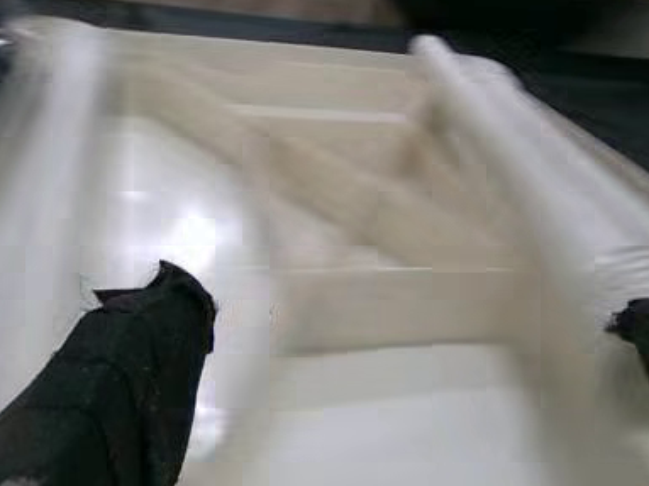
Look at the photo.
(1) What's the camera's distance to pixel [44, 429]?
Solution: About 66 millimeters.
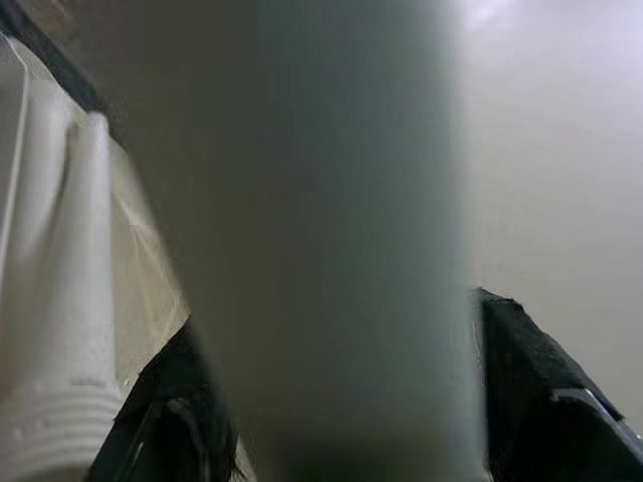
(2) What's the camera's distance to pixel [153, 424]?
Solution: About 59 millimeters.
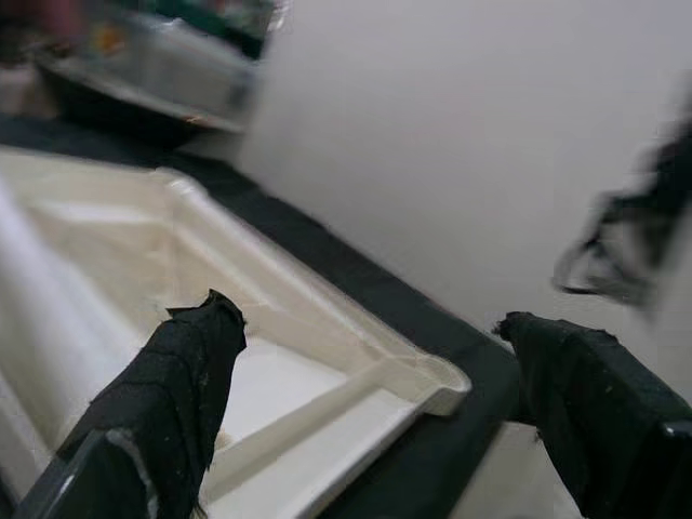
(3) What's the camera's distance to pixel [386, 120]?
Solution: About 869 millimeters.
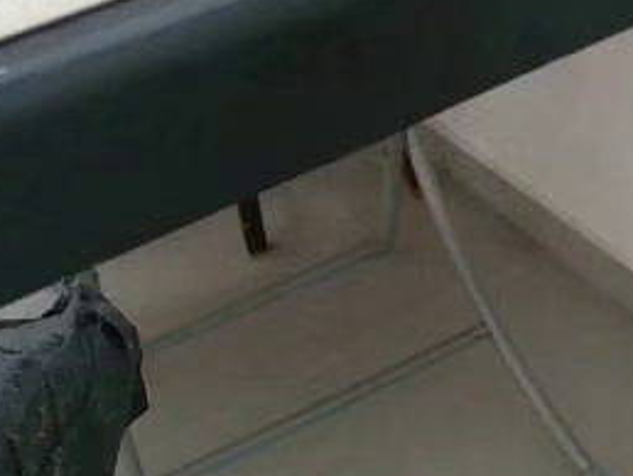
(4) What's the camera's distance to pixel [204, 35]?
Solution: About 492 millimeters.
